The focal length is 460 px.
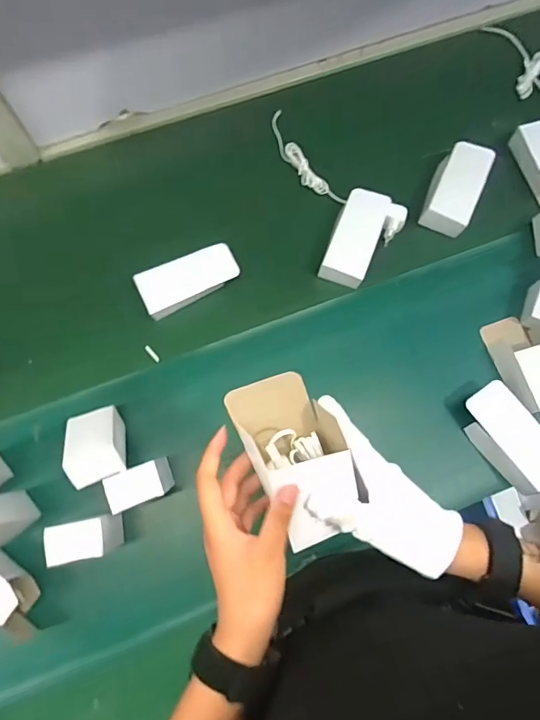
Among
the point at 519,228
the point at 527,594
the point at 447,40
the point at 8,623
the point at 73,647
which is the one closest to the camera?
the point at 527,594

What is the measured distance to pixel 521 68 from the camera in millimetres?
822

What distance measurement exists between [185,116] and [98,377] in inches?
18.63

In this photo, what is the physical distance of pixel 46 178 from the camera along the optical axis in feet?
2.447

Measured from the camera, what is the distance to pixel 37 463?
2.108ft

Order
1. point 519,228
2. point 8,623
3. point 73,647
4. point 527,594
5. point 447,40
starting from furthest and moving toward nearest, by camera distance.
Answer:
point 447,40
point 519,228
point 73,647
point 8,623
point 527,594

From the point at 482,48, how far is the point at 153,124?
601 mm

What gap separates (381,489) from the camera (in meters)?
0.368

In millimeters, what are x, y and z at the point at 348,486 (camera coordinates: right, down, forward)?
(63, 102, 368)

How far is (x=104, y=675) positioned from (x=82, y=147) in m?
1.266

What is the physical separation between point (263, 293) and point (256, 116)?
29.4 cm

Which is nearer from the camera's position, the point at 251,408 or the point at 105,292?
the point at 251,408

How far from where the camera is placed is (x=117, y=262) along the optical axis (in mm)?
808

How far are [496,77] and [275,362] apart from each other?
649 millimetres

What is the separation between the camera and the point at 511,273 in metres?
0.738

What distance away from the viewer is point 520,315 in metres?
0.716

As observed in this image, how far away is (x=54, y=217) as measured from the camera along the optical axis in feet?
2.502

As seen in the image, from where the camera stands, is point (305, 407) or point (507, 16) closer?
point (305, 407)

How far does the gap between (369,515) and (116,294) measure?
0.619 m

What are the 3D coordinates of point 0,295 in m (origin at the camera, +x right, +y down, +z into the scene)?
(-0.422, -0.101, 0.715)

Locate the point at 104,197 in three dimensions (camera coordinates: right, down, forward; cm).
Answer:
(-28.6, -28.1, 79.1)

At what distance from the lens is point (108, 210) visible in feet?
2.611

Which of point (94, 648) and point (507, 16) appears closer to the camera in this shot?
point (94, 648)
